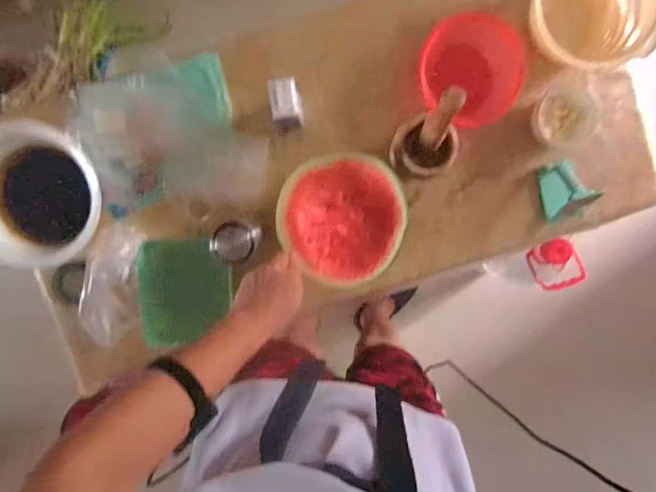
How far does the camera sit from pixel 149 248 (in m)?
0.750

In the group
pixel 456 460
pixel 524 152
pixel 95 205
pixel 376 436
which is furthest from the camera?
pixel 524 152

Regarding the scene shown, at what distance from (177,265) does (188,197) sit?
0.407 ft

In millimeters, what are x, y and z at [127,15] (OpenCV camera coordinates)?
(-540, -623, 1179)

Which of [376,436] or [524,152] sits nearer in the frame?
[376,436]

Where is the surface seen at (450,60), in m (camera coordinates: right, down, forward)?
(0.208, -0.316, 0.743)

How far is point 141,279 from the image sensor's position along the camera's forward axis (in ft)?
2.464

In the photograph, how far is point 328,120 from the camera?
2.603 ft

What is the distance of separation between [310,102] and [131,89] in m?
0.317

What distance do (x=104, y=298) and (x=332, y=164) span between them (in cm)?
45.2

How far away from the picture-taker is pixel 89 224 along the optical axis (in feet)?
2.425

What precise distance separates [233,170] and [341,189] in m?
0.226

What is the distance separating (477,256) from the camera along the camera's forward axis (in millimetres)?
850

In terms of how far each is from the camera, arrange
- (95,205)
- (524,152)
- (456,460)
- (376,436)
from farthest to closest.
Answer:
(524,152) > (95,205) > (456,460) > (376,436)

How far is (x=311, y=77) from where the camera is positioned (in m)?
0.777

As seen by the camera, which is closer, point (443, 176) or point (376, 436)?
point (376, 436)

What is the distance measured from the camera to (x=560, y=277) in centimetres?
97.6

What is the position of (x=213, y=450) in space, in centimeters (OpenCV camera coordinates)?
(-13.1, 23.4, 48.7)

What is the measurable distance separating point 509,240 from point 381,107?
355 millimetres

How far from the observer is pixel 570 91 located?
778 mm

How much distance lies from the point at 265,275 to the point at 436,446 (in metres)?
0.312

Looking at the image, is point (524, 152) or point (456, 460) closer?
point (456, 460)

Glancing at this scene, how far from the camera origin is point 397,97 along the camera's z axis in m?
0.811
